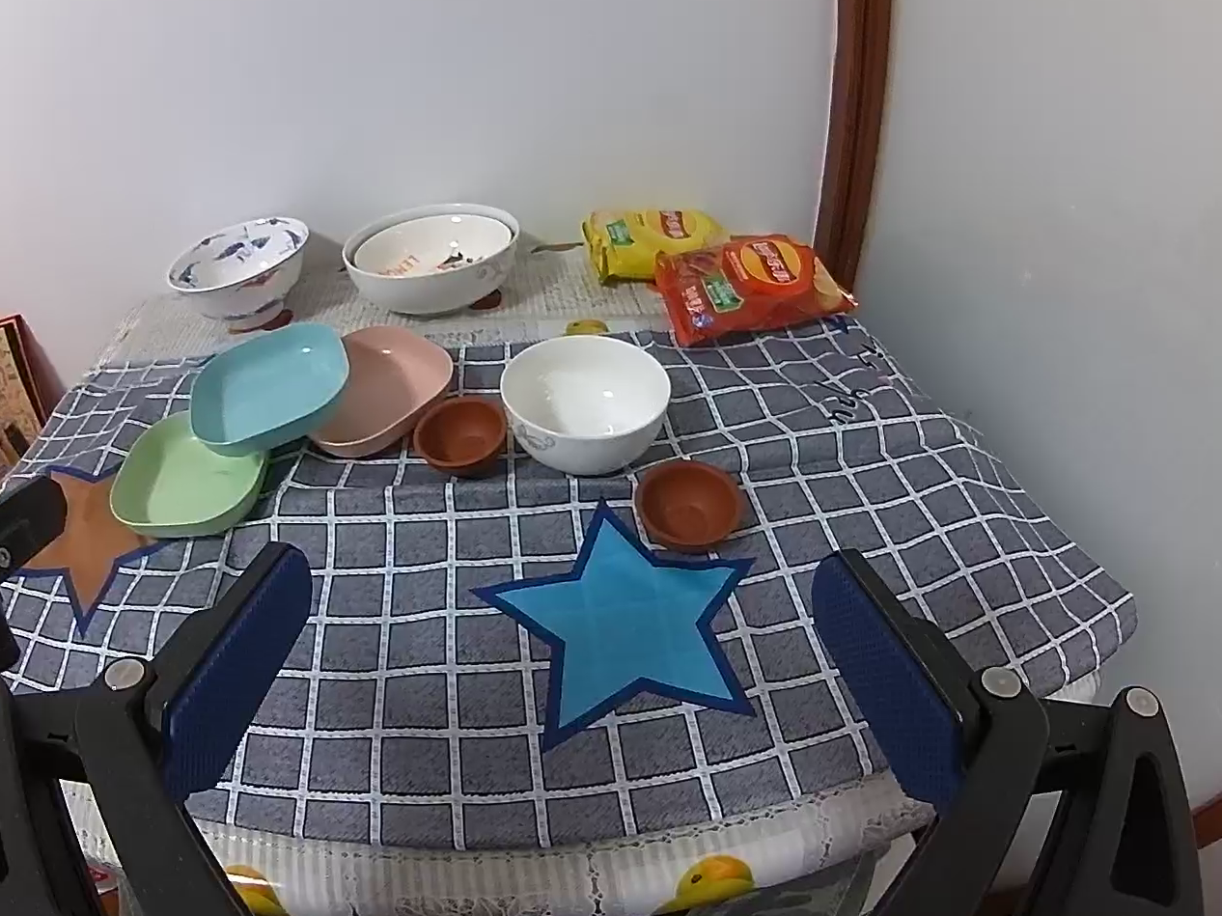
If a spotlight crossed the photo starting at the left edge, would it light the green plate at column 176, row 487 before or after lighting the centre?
before
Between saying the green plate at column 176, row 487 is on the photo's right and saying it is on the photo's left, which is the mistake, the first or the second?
the first
